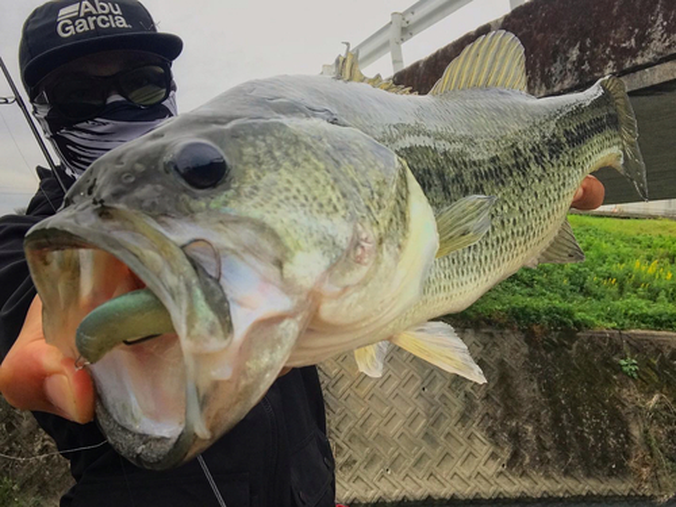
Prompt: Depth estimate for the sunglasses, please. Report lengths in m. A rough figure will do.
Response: approx. 0.84 m

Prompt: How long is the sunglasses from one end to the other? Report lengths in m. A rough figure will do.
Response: approx. 0.15 m

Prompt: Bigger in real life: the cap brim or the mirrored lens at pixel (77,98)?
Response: the cap brim

